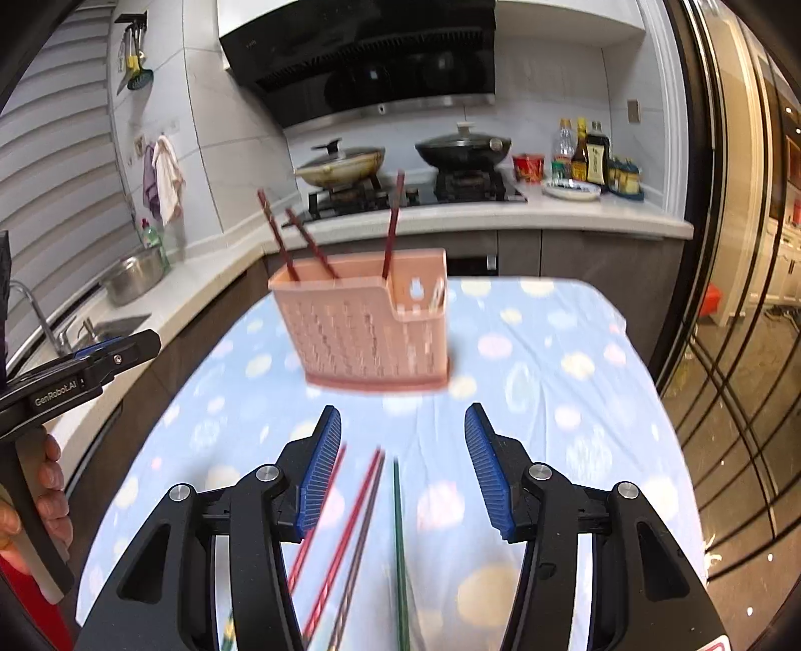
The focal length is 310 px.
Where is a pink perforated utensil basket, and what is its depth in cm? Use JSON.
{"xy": [363, 331], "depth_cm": 31.5}
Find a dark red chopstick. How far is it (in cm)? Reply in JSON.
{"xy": [290, 213], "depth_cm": 31.1}
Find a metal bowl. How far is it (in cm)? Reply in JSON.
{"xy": [143, 279], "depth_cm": 71.0}
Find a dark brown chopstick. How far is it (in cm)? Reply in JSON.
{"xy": [393, 213], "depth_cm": 30.8}
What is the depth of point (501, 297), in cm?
48.8
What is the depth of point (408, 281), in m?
0.340
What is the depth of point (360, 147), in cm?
93.6
